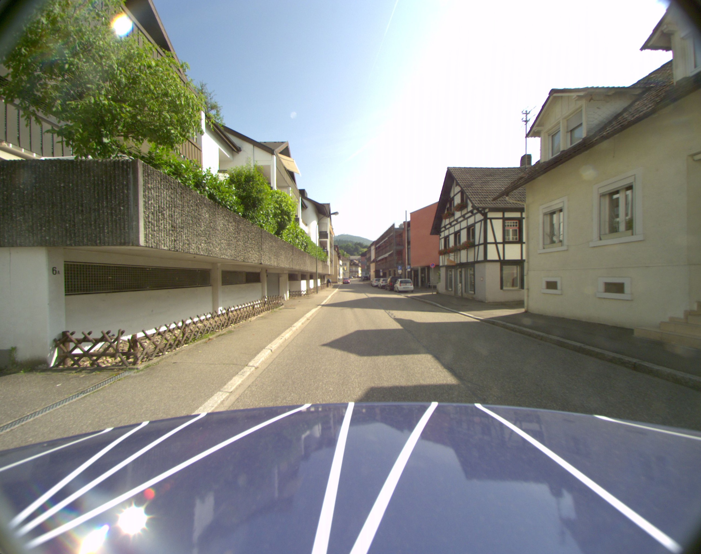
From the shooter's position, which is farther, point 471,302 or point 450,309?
point 471,302

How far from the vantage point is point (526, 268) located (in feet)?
32.7

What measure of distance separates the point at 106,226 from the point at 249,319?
17.7 ft

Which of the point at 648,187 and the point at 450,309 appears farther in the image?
the point at 450,309

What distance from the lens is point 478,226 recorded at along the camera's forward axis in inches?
579

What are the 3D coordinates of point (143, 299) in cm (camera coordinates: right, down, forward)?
(-501, 46, 592)

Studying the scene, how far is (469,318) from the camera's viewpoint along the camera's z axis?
10477 millimetres

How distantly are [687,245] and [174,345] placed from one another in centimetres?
1121

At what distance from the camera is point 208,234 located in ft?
18.4

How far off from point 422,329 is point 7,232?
29.4ft

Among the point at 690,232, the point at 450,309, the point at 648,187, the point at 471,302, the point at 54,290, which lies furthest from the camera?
the point at 471,302

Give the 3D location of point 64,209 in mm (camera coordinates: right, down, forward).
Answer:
(-4241, -1033, 3636)

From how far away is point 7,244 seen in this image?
3629 mm

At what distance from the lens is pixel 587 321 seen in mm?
7533

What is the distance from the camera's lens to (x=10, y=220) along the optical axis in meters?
3.63

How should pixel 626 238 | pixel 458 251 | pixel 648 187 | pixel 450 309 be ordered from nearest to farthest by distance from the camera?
pixel 648 187
pixel 626 238
pixel 450 309
pixel 458 251

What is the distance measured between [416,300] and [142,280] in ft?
52.3

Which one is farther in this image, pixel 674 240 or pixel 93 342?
pixel 674 240

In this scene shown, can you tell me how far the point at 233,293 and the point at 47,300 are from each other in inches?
259

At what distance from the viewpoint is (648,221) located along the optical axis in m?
5.94

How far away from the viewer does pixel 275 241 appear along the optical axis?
10.7m

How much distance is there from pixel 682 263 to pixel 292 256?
13.6m

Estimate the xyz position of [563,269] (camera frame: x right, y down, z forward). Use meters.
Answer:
(7.19, -0.37, 8.37)
